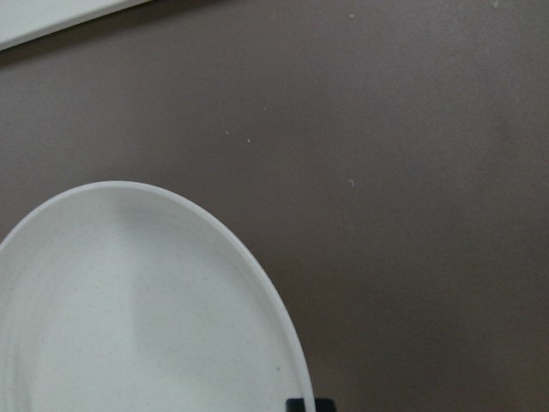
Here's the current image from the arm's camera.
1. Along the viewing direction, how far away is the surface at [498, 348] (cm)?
17.8 cm
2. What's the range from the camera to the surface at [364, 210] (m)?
0.203 m
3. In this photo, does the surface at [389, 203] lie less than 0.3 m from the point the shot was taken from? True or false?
true
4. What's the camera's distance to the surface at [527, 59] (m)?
0.190 m
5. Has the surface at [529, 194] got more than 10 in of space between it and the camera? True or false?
false
